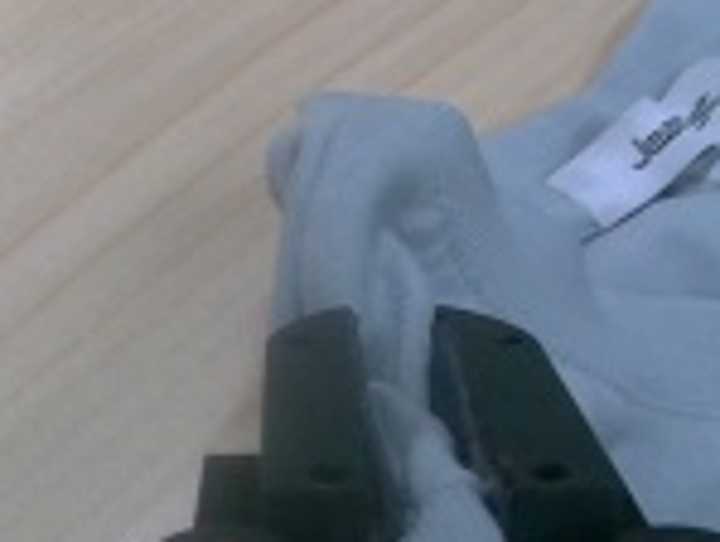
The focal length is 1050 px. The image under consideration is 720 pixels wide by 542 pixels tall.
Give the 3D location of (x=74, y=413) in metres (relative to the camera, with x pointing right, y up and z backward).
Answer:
(-0.042, -0.021, -0.149)

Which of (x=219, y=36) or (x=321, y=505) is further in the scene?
(x=219, y=36)

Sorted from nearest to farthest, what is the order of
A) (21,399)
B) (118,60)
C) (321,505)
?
(321,505)
(21,399)
(118,60)

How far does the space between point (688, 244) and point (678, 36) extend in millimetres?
56

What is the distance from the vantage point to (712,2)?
219 mm

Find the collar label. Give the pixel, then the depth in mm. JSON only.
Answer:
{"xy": [683, 133], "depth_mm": 190}

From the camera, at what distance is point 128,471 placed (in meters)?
0.145

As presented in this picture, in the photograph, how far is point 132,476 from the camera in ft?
0.477

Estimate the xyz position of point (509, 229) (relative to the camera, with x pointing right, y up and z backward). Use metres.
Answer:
(0.024, 0.006, -0.172)

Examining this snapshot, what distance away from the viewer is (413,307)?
0.475 ft

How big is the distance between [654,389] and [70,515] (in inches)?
3.42

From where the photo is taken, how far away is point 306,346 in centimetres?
10.5

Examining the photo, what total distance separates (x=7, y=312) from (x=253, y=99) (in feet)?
0.197

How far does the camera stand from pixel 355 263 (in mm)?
137

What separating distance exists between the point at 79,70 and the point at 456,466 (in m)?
0.124

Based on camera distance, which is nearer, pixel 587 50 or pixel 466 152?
pixel 466 152

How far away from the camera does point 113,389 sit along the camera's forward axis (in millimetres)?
153

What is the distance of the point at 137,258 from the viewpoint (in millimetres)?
167
